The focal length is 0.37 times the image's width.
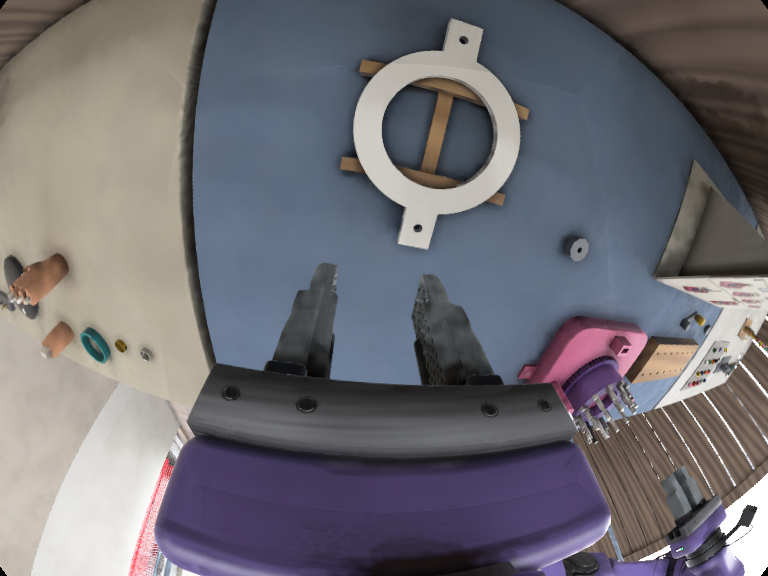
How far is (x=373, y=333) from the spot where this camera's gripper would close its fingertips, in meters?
0.162

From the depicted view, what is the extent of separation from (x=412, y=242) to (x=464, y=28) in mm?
184

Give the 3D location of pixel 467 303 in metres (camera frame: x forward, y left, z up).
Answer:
(0.294, -0.088, -0.016)

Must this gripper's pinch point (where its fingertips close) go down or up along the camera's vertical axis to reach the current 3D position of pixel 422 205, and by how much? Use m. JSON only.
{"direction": "up", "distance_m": 0.067}

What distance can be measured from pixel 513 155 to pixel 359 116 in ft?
0.409

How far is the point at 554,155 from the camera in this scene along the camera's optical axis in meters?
0.216

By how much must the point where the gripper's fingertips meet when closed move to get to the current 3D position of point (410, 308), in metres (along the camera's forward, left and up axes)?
(0.140, -0.031, -0.019)

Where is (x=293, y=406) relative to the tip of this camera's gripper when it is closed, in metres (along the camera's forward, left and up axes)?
(-0.097, 0.015, -0.024)

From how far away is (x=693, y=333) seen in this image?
1.236 ft

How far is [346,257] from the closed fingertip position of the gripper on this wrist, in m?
0.117

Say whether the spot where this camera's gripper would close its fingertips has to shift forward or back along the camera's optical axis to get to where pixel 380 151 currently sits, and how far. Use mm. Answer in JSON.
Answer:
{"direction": "forward", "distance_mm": 42}

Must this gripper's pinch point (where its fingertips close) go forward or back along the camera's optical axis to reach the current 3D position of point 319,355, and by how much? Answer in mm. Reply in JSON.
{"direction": "back", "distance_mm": 68}

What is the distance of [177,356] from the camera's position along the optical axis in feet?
1.055

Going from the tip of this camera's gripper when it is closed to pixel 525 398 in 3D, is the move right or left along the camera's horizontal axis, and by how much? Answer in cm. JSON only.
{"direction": "right", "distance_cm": 4.2}

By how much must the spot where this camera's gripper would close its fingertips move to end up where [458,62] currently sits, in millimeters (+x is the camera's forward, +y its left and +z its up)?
(7, -59, 169)

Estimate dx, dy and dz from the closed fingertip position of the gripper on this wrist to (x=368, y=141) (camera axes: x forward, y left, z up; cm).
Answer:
(3.8, 0.7, 11.0)

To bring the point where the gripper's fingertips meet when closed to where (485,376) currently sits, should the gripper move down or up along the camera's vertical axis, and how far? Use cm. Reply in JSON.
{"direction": "down", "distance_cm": 2.6}

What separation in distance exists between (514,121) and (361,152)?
12.5 cm

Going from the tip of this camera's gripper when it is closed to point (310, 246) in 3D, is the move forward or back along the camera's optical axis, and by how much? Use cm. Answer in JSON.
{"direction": "forward", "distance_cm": 10.1}

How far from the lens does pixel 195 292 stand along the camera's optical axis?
28.4 cm
